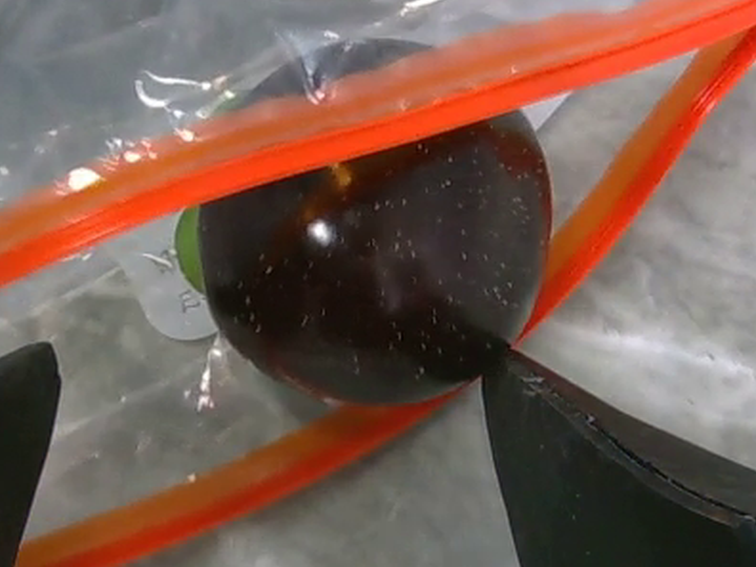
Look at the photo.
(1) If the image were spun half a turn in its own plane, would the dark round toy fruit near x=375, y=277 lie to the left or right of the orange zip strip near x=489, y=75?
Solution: Right
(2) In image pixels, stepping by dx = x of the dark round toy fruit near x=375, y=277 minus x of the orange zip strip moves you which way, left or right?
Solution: Left
